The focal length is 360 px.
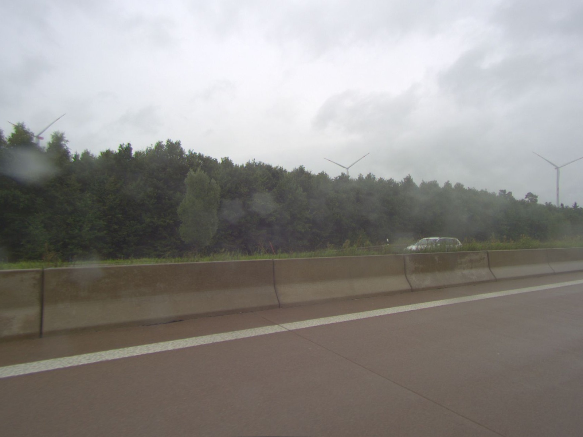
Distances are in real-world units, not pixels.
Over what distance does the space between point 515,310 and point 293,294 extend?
3.91m

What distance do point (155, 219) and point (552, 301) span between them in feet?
162

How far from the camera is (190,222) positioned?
121 ft

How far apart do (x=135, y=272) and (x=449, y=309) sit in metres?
5.33

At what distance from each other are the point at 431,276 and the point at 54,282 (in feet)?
25.4

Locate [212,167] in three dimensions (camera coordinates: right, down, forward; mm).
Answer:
(-12859, -7994, 57900)

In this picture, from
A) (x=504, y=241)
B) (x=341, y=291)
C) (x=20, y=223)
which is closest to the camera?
(x=341, y=291)

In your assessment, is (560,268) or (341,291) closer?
(341,291)

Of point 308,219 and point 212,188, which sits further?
point 308,219

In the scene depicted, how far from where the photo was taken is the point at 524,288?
887cm

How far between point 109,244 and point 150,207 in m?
7.44

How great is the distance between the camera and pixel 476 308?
6.58 m

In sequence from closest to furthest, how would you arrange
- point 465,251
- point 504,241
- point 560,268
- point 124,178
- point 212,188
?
point 465,251 < point 504,241 < point 560,268 < point 212,188 < point 124,178

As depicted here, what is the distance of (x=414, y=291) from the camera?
7.93 m

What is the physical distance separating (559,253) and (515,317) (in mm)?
9380

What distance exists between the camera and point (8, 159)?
41.9 meters

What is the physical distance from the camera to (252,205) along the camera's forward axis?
56.0 meters

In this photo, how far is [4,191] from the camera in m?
40.3

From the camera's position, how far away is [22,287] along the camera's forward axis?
172 inches

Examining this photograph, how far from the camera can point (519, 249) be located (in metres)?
11.5

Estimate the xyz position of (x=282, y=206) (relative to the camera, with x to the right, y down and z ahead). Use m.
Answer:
(-1.61, -1.97, 61.68)

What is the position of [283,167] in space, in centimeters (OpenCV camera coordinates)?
(-176, -986, 7206)

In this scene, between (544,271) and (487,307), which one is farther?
(544,271)
